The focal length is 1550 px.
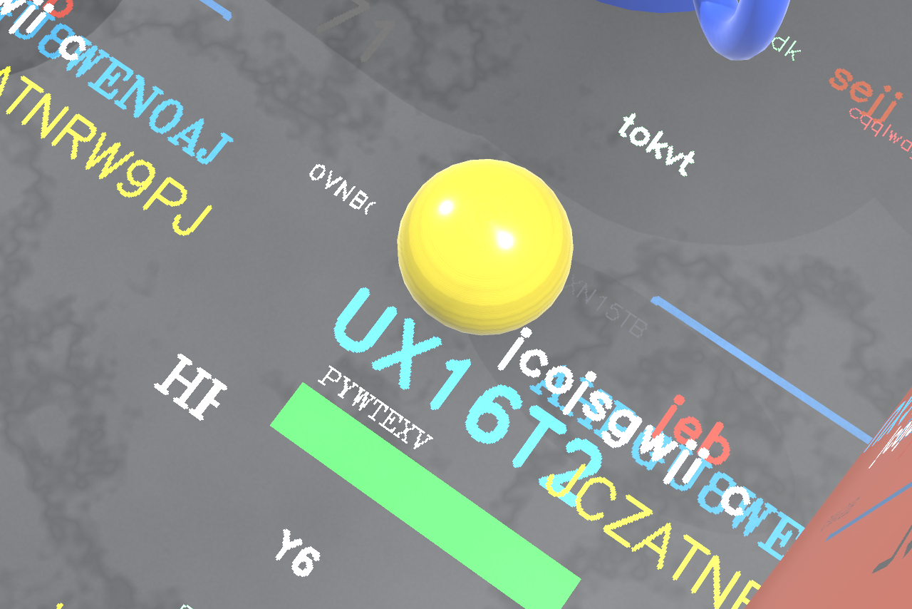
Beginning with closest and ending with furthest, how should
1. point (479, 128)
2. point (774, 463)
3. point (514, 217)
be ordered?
point (514, 217) < point (774, 463) < point (479, 128)

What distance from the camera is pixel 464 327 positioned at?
34.4 centimetres

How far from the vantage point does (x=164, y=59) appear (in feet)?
1.269

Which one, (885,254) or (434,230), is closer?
(434,230)

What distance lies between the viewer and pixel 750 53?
0.335 m

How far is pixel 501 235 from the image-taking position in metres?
0.332

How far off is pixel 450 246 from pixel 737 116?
9.3 cm

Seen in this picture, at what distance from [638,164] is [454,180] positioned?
60mm

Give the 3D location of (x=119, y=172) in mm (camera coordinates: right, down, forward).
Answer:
(-82, -32, 378)

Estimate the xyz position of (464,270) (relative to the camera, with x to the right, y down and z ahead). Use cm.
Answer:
(0.2, -0.7, 33.3)

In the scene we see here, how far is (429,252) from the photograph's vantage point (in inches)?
13.22

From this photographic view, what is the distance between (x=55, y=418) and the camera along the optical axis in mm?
360

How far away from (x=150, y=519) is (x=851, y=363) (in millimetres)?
167

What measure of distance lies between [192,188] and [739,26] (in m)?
0.137

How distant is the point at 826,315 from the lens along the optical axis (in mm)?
367

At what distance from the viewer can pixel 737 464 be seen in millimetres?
357

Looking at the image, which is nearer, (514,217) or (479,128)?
(514,217)

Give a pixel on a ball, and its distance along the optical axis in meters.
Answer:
[484,247], 0.331 meters
